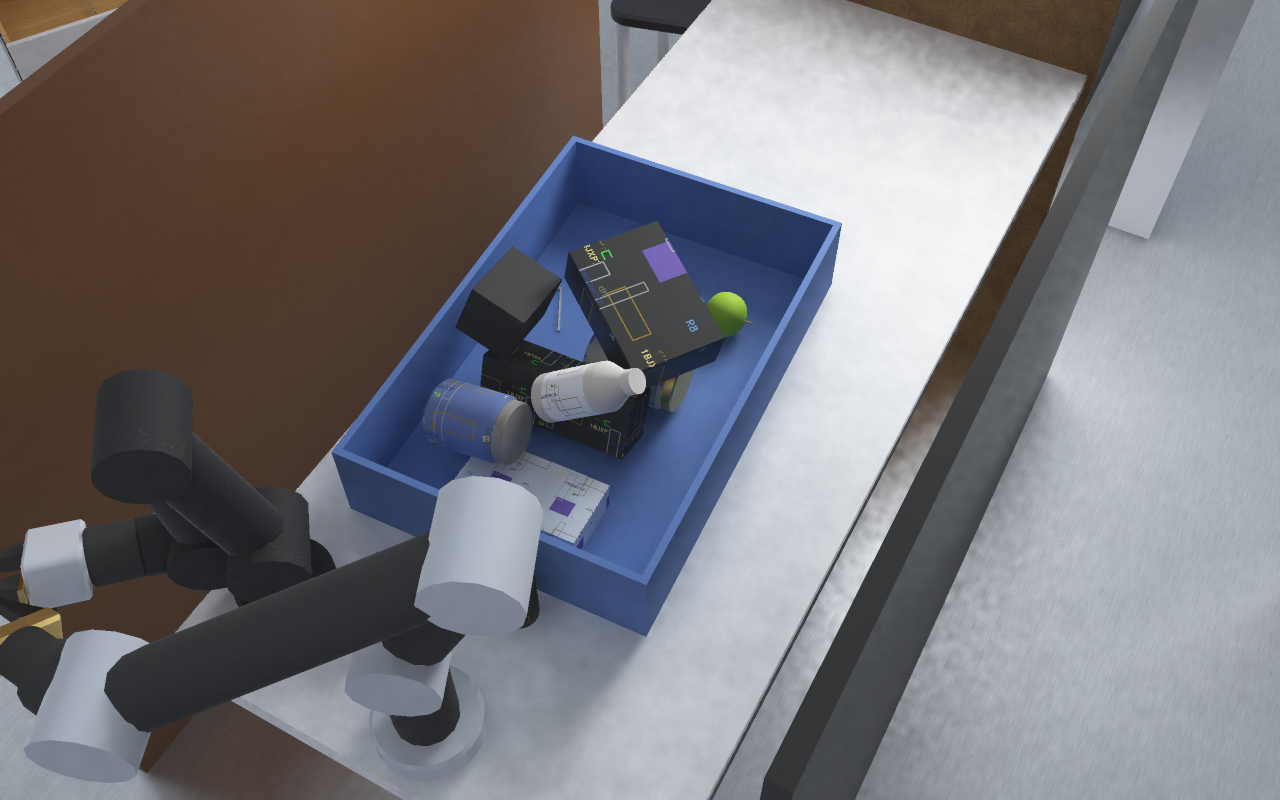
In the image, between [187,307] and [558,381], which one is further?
[187,307]

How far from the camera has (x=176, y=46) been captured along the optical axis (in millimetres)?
1526

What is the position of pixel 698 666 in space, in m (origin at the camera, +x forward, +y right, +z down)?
(1.428, 0.066, 0.298)

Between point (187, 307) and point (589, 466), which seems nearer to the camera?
point (589, 466)

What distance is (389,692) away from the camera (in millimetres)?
1196

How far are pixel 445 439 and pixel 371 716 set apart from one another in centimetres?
33.4

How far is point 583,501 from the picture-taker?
150.9 cm

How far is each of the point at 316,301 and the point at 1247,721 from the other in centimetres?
169.0

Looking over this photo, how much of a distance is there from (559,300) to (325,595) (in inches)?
30.17

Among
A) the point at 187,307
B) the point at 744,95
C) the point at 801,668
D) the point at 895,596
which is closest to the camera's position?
the point at 895,596

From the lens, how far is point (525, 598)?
3.430ft

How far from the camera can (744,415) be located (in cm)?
152.7

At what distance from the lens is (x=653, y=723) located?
1387 mm

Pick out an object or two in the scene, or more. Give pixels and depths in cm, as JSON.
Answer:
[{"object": "bottle", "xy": [584, 390], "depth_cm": 145.4}, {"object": "box", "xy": [643, 304], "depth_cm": 154.1}]

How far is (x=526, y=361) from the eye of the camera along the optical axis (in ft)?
5.198

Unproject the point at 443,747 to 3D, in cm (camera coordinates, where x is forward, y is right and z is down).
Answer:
(133.5, -20.6, 36.4)

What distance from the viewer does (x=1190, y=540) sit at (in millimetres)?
2364

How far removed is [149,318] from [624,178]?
0.665m
